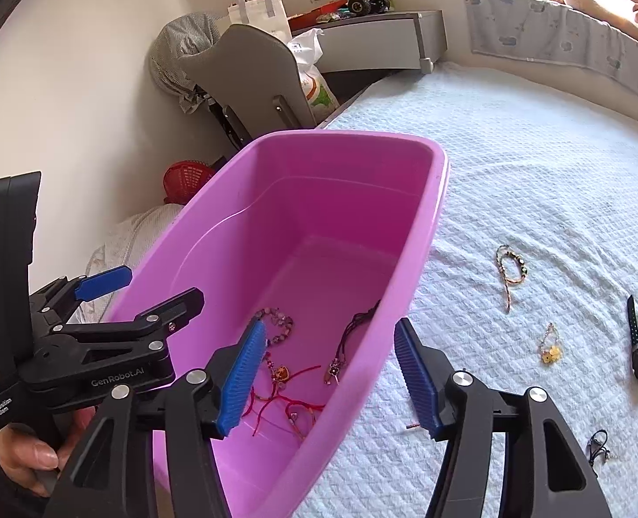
estimated depth of pixel (326, 276)	39.5 cm
camera proximity pixel (310, 308) vs pixel (469, 114)	pixel (310, 308)
depth to pixel (437, 268)	35.4 cm
depth at pixel (307, 237)	44.3 cm
